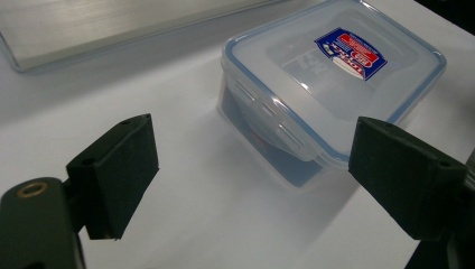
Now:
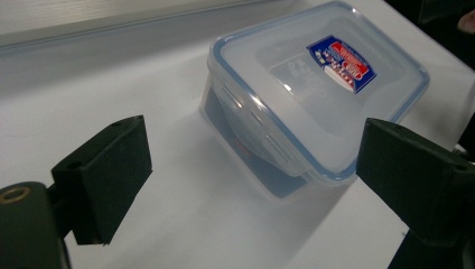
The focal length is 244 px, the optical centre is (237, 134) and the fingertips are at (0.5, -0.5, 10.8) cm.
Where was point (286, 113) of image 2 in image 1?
[297, 103]
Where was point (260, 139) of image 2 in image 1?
[274, 129]
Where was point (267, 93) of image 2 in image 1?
[278, 86]
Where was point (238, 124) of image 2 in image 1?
[252, 117]
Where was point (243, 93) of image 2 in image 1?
[255, 87]
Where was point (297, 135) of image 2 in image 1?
[308, 122]
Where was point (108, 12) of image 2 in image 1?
[130, 27]
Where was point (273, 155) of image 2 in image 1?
[287, 142]
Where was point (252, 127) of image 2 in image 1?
[265, 118]
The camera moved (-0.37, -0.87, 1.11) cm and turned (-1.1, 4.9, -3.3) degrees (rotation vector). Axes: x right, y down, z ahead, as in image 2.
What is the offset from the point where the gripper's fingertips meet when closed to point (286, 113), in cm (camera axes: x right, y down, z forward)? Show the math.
Same point in image 1: (297, 103)
Lens distortion: small, but the parallax is too slight for a reliable depth
Depth ≈ 14.6 cm
Right of the camera = (x − centre x) × depth ÷ focal length = (286 − 237) × 14.6 ÷ 244 = 2.9 cm
Down from the camera = (y − centre y) × depth ÷ focal length = (113 − 134) × 14.6 ÷ 244 = -1.3 cm
From the fingertips = (right, down, depth) − fingertips = (2.9, -1.3, 14.6) − (0.5, -0.5, 10.8) = (2.4, -0.8, 3.8) cm
Between the fingers? no
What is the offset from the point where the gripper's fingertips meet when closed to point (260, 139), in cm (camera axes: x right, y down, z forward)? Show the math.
Same point in image 1: (274, 129)
Lens distortion: small
Corrected for the turn = (274, 129) rotated by (1.1, -4.9, 3.3) degrees = (253, 126)
Shift in y = 126 − 139 = -13 px
Pixels from centre = 126 − 134 = -8 px
Depth = (focal length × move down − pixels from centre × move ahead) ÷ shift = (244 × (-0.87) − (-8) × 1.11) ÷ (-13) = (-212.28 − (-8.88)) ÷ (-13) = -203.4 ÷ (-13) = 15.6 cm
Right of the camera = (x − centre x) × depth ÷ focal length = (260 − 237) × 15.6 ÷ 244 = 1.5 cm
Down from the camera = (y − centre y) × depth ÷ focal length = (139 − 134) × 15.6 ÷ 244 = 0.3 cm
From the fingertips = (right, down, depth) − fingertips = (1.5, 0.3, 15.6) − (0.5, -0.5, 10.8) = (1.0, 0.8, 4.8) cm
Between the fingers? no
